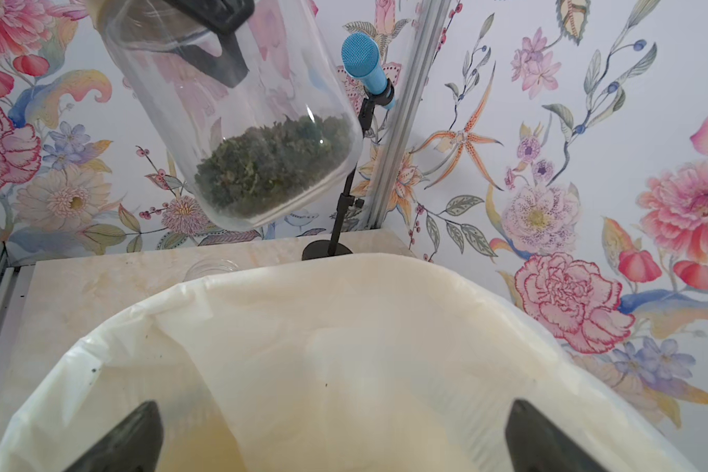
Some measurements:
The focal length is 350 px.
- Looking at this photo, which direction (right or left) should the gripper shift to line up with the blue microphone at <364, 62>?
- Right
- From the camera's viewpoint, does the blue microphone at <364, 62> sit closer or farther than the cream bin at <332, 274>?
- Farther
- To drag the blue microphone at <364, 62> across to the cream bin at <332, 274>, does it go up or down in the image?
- Down
